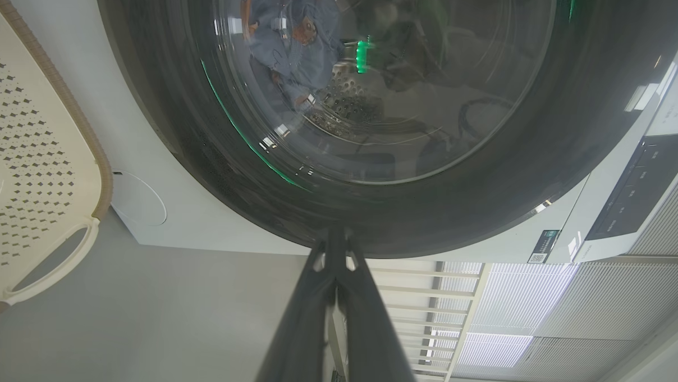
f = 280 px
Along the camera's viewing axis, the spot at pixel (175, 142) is 11 inches out.
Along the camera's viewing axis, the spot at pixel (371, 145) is 13 inches out.
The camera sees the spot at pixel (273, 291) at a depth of 43 inches.
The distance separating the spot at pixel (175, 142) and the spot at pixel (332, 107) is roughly 7 inches.
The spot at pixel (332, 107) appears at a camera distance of 14 inches.
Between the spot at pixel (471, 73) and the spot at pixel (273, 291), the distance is 41 inches.
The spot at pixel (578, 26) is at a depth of 7 inches.
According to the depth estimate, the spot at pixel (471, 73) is 10 inches from the camera.
